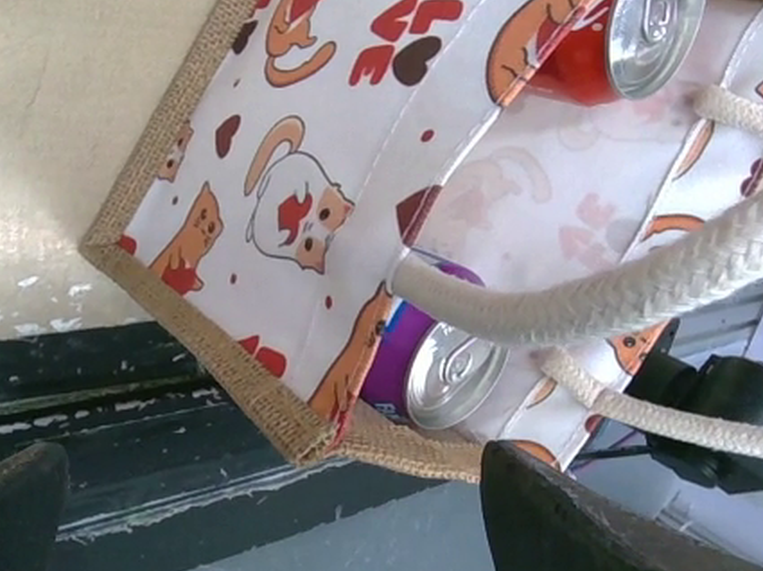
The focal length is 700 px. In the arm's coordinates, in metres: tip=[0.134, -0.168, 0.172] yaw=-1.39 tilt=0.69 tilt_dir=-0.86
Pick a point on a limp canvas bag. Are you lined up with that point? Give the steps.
Limp canvas bag: at (347, 121)
Going straight down, the gripper lands at: (37, 237)
Error right in the image ≈ 0.063 m
Error up in the image ≈ 0.052 m
Image right, in the arm's axes = (cos(yaw), sin(yaw)) = (cos(-1.39), sin(-1.39)) = (0.180, -0.984)
Image up, in the arm's axes = (-sin(yaw), cos(yaw)) = (0.984, 0.180)
Move = error right × image right + error up × image up = 0.063 × (0.180, -0.984) + 0.052 × (0.984, 0.180) = (0.063, -0.053) m
Goal = tip + move = (0.134, -0.168) + (0.063, -0.053) = (0.197, -0.221) m
Length of the move = √(0.063² + (-0.053)²) = 0.082 m
Lined up (within 0.02 m)? 0.082 ≥ 0.02, so no
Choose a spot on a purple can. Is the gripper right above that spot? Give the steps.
Purple can: at (431, 376)
Going straight down, the gripper lands at: (37, 237)
Error right in the image ≈ 0.099 m
Error up in the image ≈ -0.039 m
Image right, in the arm's axes = (cos(yaw), sin(yaw)) = (cos(-1.39), sin(-1.39)) = (0.180, -0.984)
Image up, in the arm's axes = (-sin(yaw), cos(yaw)) = (0.984, 0.180)
Move = error right × image right + error up × image up = 0.099 × (0.180, -0.984) + (-0.039) × (0.984, 0.180) = (-0.021, -0.104) m
Goal = tip + move = (0.134, -0.168) + (-0.021, -0.104) = (0.113, -0.272) m
Length of the move = √((-0.021)² + (-0.104)²) = 0.106 m
Lined up (within 0.02 m)? 0.106 ≥ 0.02, so no
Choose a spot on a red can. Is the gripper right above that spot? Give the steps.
Red can: at (631, 40)
Going straight down, the gripper lands at: (37, 237)
Error right in the image ≈ 0.174 m
Error up in the image ≈ 0.070 m
Image right, in the arm's axes = (cos(yaw), sin(yaw)) = (cos(-1.39), sin(-1.39)) = (0.180, -0.984)
Image up, in the arm's axes = (-sin(yaw), cos(yaw)) = (0.984, 0.180)
Move = error right × image right + error up × image up = 0.174 × (0.180, -0.984) + 0.070 × (0.984, 0.180) = (0.100, -0.159) m
Goal = tip + move = (0.134, -0.168) + (0.100, -0.159) = (0.234, -0.327) m
Length of the move = √(0.100² + (-0.159)²) = 0.188 m
Lined up (within 0.02 m)? 0.188 ≥ 0.02, so no
